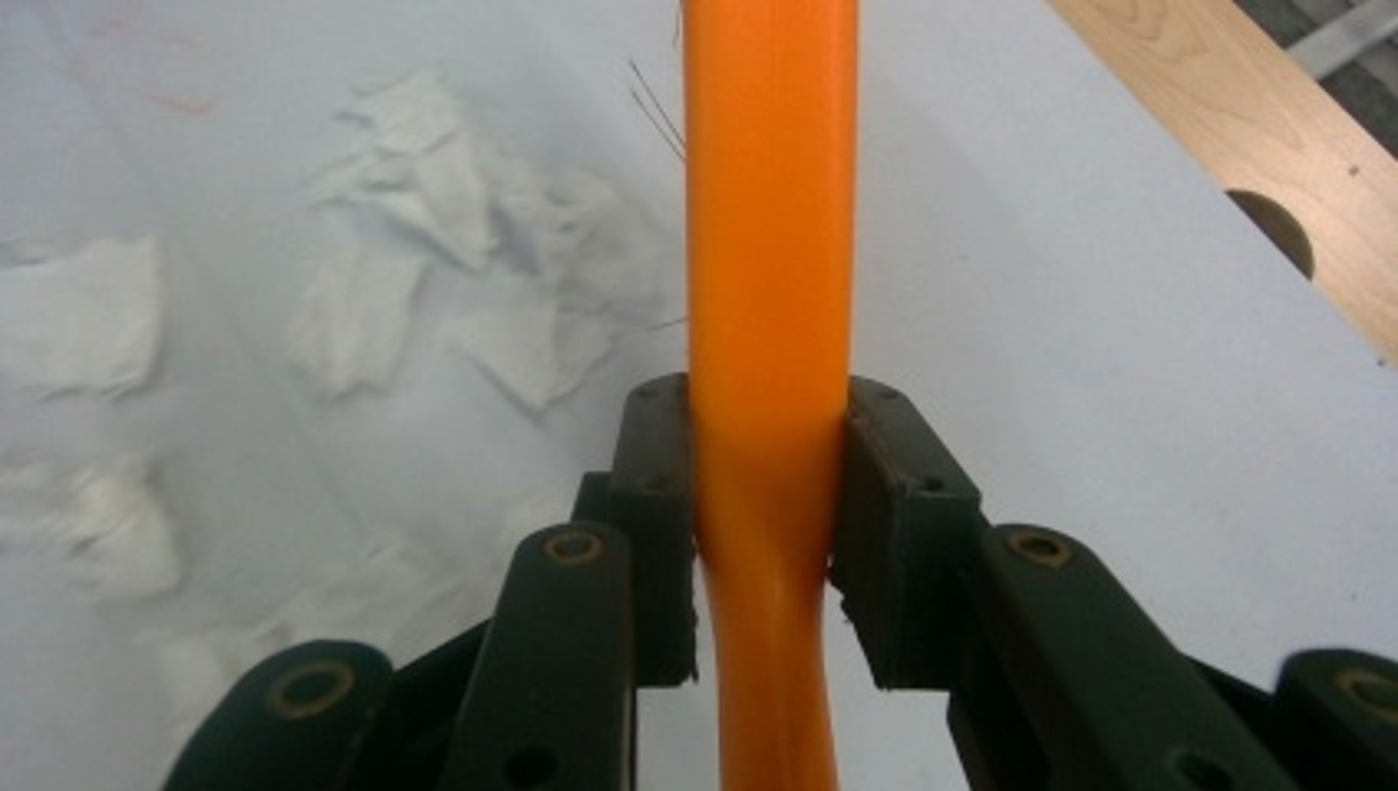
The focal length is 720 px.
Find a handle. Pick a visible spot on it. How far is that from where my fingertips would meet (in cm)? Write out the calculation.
Where the fingertips would meet: at (754, 436), depth ≈ 11.2 cm
Handle: at (769, 248), depth ≈ 8.8 cm
Ahead = object depth − fingertip depth = 8.8 − 11.2 = -2.4 cm
Right of the fingertips ≈ 0.0 cm
Down from the fingertips ≈ -2.4 cm
Distance = √(ahead² + right² + down²) = √((-2.4)² + 0.0² + (-2.4)²) = 3.4 cm
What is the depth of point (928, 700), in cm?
19.7
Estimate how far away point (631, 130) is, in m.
0.236
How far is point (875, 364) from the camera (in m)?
0.222
